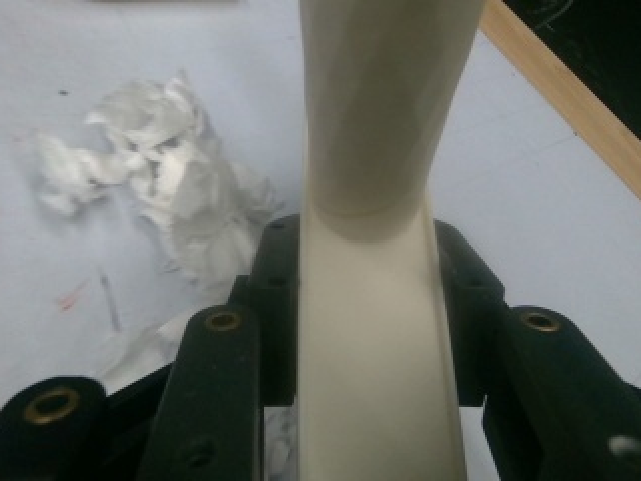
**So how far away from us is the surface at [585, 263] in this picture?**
8.8 inches

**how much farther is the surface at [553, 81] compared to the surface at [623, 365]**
5.6 inches

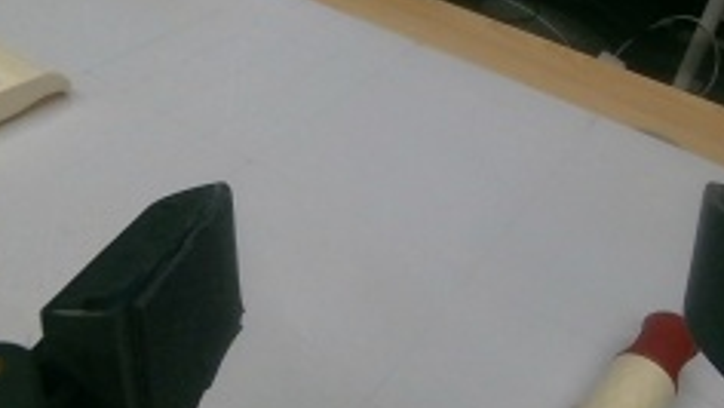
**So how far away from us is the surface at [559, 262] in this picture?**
11.1 inches

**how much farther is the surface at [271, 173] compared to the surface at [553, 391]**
3.2 inches

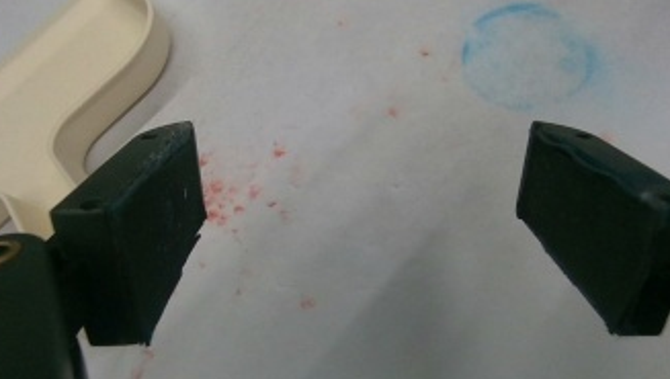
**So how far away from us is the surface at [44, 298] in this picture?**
2.4 inches

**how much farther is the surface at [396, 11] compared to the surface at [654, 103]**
1.7 inches

